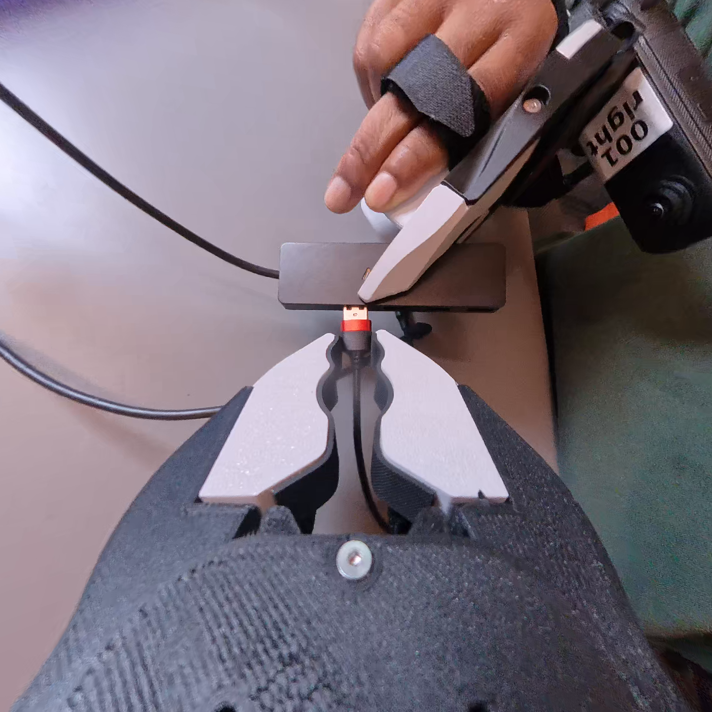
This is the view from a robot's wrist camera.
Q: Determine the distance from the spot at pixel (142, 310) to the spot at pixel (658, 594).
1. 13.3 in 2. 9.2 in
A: 1.
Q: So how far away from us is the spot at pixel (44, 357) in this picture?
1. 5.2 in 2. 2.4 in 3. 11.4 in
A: 1.
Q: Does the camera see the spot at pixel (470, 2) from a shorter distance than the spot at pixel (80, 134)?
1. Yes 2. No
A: 1.
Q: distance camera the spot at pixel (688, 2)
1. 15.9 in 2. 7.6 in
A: 2.
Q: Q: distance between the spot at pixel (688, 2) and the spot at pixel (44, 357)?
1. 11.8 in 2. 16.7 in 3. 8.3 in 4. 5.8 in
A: 2.
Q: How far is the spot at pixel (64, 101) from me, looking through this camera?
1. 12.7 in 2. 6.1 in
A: 2.
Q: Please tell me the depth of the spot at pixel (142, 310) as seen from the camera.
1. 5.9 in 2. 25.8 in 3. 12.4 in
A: 1.
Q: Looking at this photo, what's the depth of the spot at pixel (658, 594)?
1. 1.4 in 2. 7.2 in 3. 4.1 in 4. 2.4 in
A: 2.
